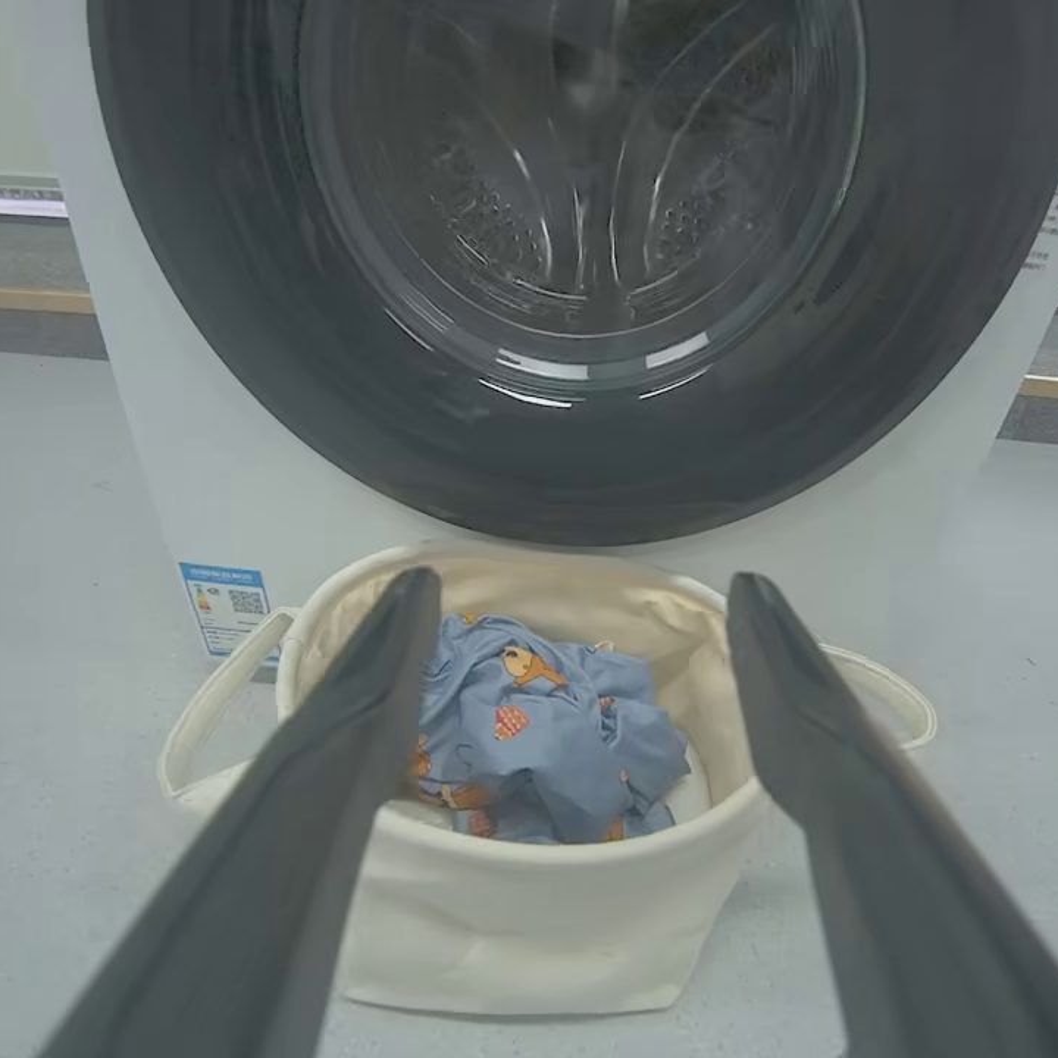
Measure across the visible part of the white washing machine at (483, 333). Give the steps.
Real span ≈ 59.6 cm
Endpoints: (103, 333), (1042, 333)
Apparent span = 1042 − 103 = 939 px
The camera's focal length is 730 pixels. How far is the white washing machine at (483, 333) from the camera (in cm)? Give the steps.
Depth = focal length × real span ÷ apparent span = 730 × 59.6 ÷ 939 = 46.3 cm
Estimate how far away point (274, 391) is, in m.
0.448
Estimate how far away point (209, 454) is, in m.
0.520
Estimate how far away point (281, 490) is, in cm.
53.7
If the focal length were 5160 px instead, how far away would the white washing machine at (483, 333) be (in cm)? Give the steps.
Depth = focal length × real span ÷ apparent span = 5160 × 59.6 ÷ 939 = 327.5 cm
